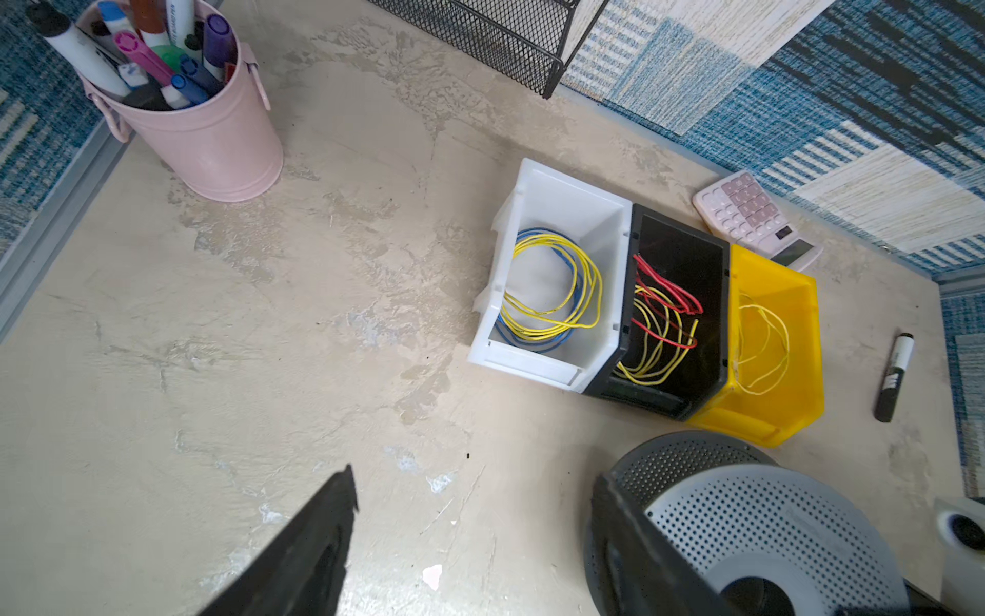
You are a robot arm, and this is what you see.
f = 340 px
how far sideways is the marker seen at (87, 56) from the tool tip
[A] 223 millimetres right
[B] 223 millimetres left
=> [B]
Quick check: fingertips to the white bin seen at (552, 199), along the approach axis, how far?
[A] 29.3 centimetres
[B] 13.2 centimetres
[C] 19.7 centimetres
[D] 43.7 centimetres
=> [A]
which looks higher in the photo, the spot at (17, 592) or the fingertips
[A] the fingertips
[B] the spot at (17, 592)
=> [A]
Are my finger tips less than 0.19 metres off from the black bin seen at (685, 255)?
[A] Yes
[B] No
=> [B]
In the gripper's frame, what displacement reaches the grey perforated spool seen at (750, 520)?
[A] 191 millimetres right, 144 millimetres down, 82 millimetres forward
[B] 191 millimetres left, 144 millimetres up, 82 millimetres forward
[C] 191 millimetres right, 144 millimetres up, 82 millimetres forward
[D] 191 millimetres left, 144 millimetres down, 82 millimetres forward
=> [A]
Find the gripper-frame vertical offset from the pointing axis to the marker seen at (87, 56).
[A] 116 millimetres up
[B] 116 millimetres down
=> [A]
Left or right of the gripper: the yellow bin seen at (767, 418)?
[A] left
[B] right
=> [B]
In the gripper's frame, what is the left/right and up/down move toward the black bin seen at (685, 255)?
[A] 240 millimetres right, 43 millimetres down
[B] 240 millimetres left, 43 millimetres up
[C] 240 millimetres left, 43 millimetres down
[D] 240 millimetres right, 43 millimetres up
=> [A]
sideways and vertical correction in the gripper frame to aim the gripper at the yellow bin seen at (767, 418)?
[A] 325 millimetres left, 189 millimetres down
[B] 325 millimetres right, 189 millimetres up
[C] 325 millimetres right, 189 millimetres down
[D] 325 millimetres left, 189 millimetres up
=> [C]
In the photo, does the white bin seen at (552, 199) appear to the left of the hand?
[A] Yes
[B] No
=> [B]
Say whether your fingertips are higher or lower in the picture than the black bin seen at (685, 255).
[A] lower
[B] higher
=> [A]
